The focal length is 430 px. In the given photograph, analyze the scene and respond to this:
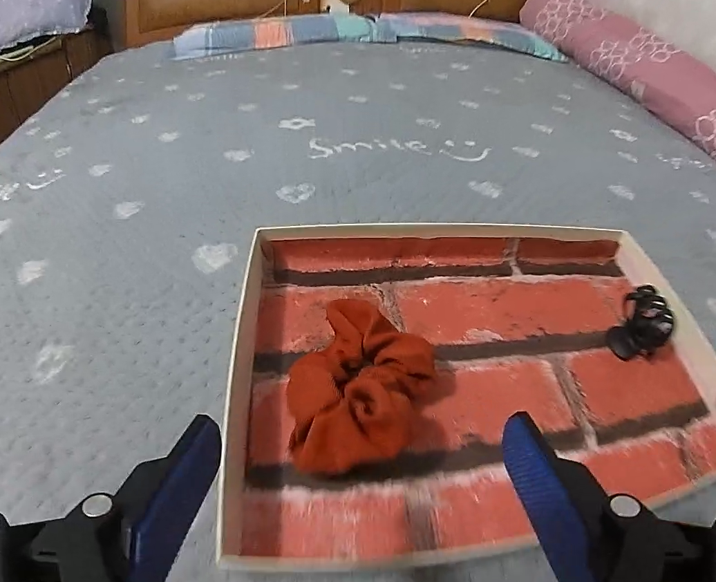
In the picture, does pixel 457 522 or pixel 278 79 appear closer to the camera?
pixel 457 522

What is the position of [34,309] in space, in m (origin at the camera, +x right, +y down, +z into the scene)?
(-0.283, 0.013, 0.296)

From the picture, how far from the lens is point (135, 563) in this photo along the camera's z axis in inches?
2.35

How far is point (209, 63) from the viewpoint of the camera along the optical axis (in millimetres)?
986

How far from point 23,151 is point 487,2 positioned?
1650 millimetres

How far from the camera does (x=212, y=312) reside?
30.3cm

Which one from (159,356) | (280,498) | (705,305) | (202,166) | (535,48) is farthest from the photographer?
(535,48)

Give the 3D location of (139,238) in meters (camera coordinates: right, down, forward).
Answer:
(-0.212, -0.053, 0.375)

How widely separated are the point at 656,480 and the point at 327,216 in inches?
13.72

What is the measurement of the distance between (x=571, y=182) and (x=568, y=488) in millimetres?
498

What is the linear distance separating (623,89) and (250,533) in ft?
4.359

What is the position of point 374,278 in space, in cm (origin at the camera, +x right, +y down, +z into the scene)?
(1.3, -1.0, 33.0)

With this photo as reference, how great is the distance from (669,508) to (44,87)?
1.886 m

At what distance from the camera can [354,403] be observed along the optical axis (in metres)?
0.202

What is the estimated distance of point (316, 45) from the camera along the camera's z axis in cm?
109.8

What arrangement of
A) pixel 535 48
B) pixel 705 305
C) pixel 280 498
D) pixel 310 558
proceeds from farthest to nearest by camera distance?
pixel 535 48
pixel 705 305
pixel 280 498
pixel 310 558

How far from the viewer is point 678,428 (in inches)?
8.87

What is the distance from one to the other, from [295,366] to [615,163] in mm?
585

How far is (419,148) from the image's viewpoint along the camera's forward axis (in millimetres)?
529

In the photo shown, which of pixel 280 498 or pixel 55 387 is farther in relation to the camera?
pixel 55 387

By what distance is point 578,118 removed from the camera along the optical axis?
705 millimetres

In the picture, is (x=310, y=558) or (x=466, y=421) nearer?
(x=310, y=558)

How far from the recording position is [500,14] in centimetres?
139.5
